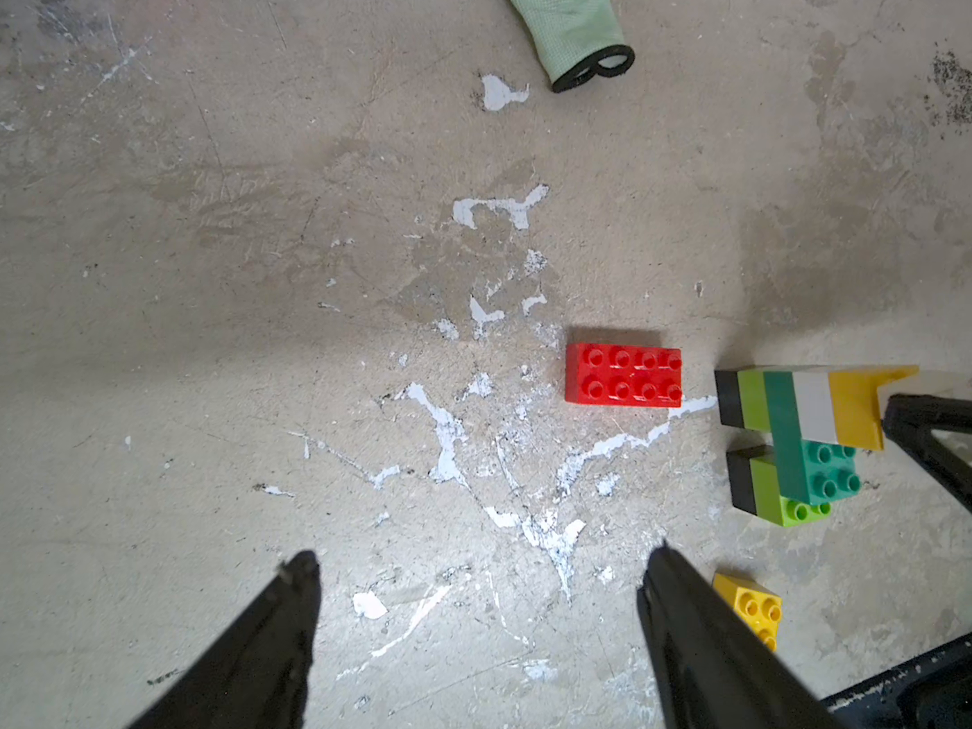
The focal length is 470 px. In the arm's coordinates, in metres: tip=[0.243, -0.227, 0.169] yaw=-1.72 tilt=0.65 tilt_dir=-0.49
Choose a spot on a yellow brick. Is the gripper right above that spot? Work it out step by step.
Yellow brick: pixel (856, 383)
Going straight down, the gripper lands at: (419, 458)
Error right in the picture ≈ 0.185 m
Error up in the picture ≈ 0.036 m
Picture right, in the arm's axes = (cos(yaw), sin(yaw)) = (cos(-1.72), sin(-1.72)) = (-0.149, -0.989)
Picture up, in the arm's axes = (-sin(yaw), cos(yaw)) = (0.989, -0.149)
Move = error right × picture right + error up × picture up = 0.185 × (-0.149, -0.989) + 0.036 × (0.989, -0.149) = (0.008, -0.188) m
Target = tip + move = (0.243, -0.227) + (0.008, -0.188) = (0.251, -0.415) m
Distance to move = √(0.008² + (-0.188)²) = 0.188 m
Lined up (within 0.02 m)? 0.188 ≥ 0.02, so no
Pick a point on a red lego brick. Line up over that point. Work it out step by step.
Red lego brick: pixel (616, 375)
Going straight down, the gripper lands at: (419, 458)
Error right in the picture ≈ 0.105 m
Error up in the picture ≈ 0.040 m
Picture right, in the arm's axes = (cos(yaw), sin(yaw)) = (cos(-1.72), sin(-1.72)) = (-0.149, -0.989)
Picture up, in the arm's axes = (-sin(yaw), cos(yaw)) = (0.989, -0.149)
Move = error right × picture right + error up × picture up = 0.105 × (-0.149, -0.989) + 0.040 × (0.989, -0.149) = (0.024, -0.110) m
Target = tip + move = (0.243, -0.227) + (0.024, -0.110) = (0.267, -0.337) m
Distance to move = √(0.024² + (-0.110)²) = 0.113 m
Already lined up (within 0.02 m)? 0.113 ≥ 0.02, so no
